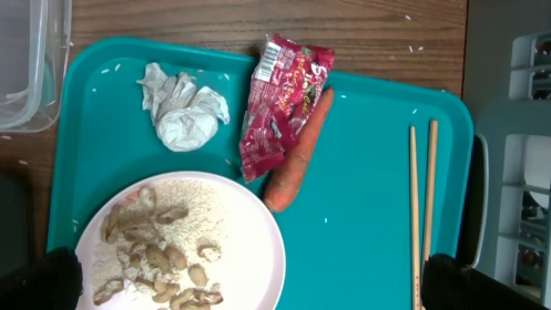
From this vantage point, how far off is the point at [175, 147]? A rough figure will do. Reply in plain English.
Answer: Roughly 30 centimeters from the viewpoint.
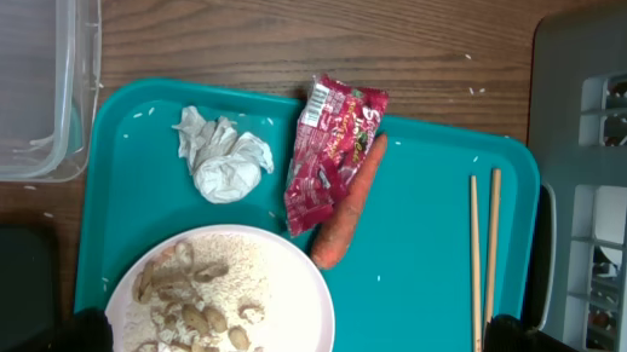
From this vantage point, how far off is the point at [266, 136]? A rough figure will do. Reply in plain English.
Answer: Roughly 33 centimeters from the viewpoint.
